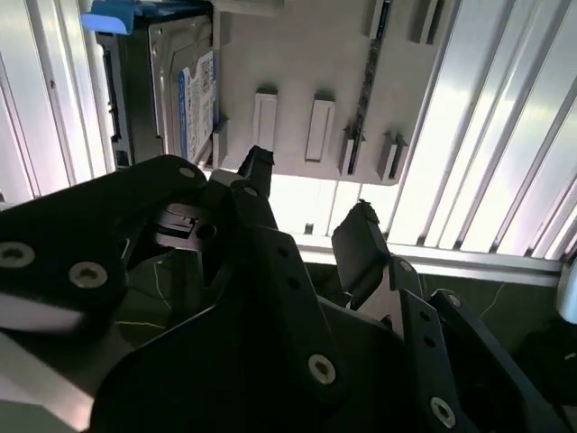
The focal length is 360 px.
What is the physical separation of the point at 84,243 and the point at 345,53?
26.0 centimetres

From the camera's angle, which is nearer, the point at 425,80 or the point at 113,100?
the point at 113,100

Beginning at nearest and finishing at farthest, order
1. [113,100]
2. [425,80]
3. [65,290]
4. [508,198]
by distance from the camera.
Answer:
[65,290]
[113,100]
[425,80]
[508,198]

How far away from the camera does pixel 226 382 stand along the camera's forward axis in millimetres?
63

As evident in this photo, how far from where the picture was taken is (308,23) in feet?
0.870

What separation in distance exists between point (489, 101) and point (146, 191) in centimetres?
30.8

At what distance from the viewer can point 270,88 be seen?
0.290 metres

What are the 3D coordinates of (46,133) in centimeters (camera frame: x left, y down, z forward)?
(22.1, -7.5, 32.5)

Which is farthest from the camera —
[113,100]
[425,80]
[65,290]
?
[425,80]

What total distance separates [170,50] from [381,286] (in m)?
0.137

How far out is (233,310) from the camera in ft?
0.253

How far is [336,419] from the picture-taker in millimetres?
61

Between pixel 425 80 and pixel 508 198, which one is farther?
pixel 508 198

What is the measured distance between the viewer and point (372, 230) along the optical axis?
135 mm

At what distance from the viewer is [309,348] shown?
0.214ft

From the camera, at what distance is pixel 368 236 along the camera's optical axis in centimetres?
13.3

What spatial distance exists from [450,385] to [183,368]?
5.4 centimetres

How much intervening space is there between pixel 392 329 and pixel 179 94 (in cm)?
15.3

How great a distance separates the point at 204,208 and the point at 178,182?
0.012 metres

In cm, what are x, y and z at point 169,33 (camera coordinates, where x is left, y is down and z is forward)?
(5.2, -8.0, 15.7)

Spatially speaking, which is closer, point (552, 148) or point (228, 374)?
point (228, 374)

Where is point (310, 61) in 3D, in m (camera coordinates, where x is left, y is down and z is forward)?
(-0.019, -0.120, 0.279)

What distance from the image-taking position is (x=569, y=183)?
0.335 m
